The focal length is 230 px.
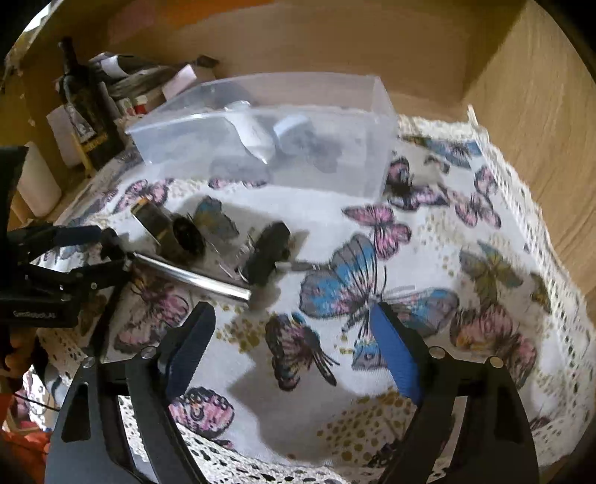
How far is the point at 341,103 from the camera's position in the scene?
0.268 m

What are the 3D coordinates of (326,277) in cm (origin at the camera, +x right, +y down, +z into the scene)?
(2.1, 1.9, 14.1)

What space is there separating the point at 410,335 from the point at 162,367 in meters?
0.093

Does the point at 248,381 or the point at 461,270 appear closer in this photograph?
the point at 248,381

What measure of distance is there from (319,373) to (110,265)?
5.96 inches

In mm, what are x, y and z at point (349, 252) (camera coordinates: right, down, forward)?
(39, 3, 151)

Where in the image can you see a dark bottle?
(83,108)

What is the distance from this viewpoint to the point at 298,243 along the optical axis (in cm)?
15.9

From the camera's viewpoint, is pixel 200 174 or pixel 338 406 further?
pixel 200 174

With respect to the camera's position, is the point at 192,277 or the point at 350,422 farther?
the point at 192,277

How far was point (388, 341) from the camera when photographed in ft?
0.288

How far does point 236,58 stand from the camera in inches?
11.40

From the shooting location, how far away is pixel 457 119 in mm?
272

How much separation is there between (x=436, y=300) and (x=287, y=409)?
0.340 feet

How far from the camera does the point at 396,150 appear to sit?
0.229 metres

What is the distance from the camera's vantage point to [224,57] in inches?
11.39

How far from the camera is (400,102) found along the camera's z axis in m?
0.299

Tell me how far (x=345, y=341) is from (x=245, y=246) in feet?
0.303
